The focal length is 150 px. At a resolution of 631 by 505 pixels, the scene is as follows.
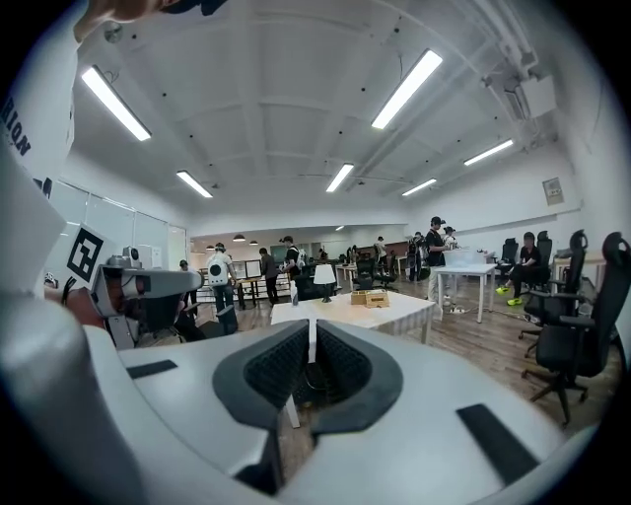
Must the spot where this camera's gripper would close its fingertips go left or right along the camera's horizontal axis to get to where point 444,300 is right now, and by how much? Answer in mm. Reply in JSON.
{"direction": "right", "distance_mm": 2521}

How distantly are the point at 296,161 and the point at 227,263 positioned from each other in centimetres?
302.4

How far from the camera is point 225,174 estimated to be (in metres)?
3.644

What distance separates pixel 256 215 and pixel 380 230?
4516 millimetres

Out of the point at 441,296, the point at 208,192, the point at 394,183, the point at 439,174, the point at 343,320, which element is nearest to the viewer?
the point at 343,320

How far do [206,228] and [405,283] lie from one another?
6523 mm

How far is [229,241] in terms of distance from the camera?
539.1 centimetres

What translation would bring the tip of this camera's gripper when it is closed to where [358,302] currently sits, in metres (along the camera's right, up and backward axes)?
(0.402, -0.410, -1.123)

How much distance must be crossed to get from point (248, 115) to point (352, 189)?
388.6 centimetres

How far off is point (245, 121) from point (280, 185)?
7.987 ft

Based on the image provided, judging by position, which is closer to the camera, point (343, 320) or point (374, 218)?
point (343, 320)

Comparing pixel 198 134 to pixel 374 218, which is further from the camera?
pixel 374 218

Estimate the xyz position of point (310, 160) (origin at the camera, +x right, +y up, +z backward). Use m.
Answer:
(-0.078, 2.331, -3.573)

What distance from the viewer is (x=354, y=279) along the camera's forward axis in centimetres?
386.6

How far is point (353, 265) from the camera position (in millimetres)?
4675

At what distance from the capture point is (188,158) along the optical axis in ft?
8.329

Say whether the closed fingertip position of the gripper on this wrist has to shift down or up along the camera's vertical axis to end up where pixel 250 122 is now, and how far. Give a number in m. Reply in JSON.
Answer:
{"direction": "up", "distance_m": 2.433}

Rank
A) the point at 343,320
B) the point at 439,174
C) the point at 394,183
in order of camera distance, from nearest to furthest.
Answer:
the point at 343,320 → the point at 439,174 → the point at 394,183

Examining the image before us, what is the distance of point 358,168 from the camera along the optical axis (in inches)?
153.77

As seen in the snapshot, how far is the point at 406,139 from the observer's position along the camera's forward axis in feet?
7.502

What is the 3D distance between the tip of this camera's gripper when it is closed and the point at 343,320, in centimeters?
98.2

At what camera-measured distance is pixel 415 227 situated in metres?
5.043

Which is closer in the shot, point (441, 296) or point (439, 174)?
point (441, 296)

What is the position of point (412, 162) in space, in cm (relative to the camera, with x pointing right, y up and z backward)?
(273.9, 239.5, -331.9)

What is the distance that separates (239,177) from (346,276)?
5356 millimetres

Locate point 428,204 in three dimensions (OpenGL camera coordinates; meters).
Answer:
(4.059, 1.569, -4.378)

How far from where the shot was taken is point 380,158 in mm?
3129
